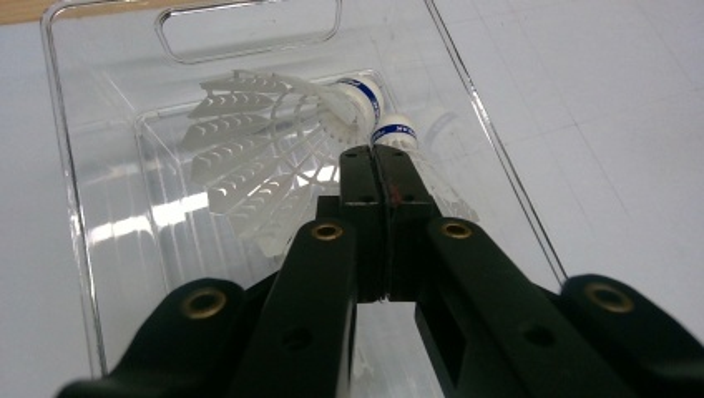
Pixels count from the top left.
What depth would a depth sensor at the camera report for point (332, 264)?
~6.9cm

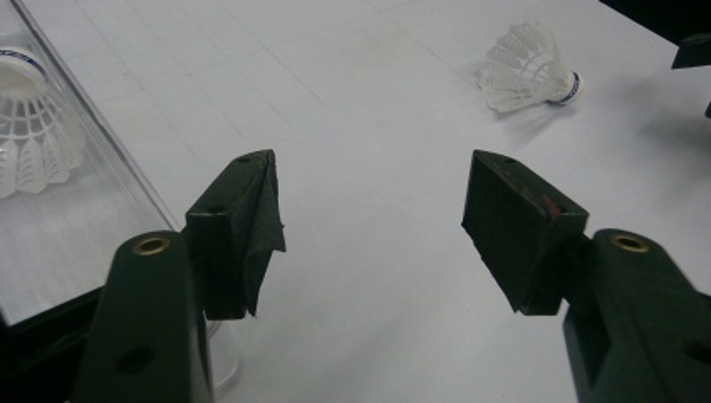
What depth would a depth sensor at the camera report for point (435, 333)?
~17.4cm

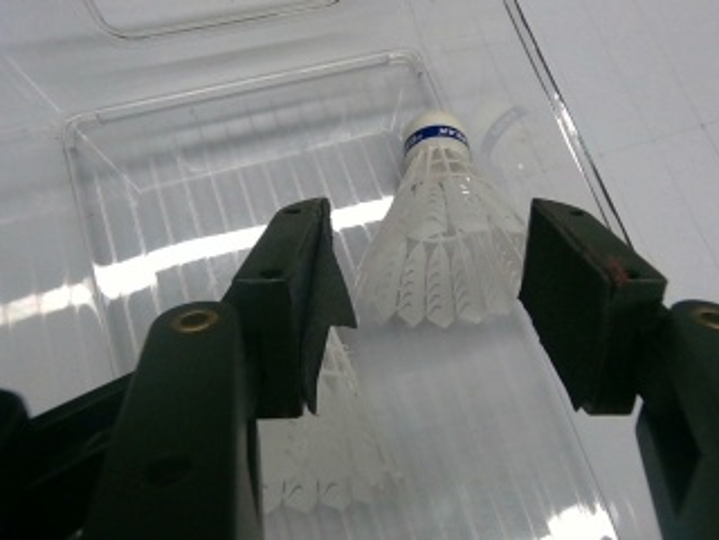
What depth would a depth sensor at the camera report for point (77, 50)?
~21.0cm

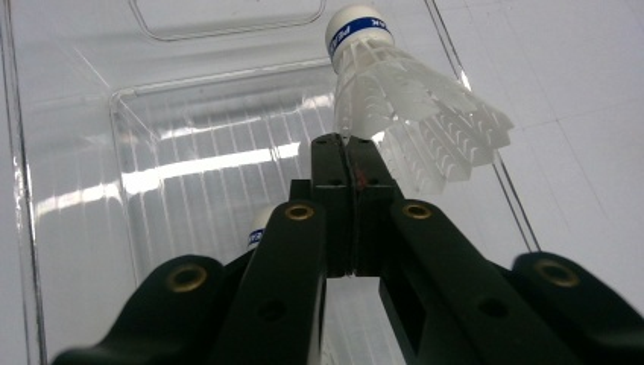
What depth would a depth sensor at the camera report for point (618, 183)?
~22.2cm

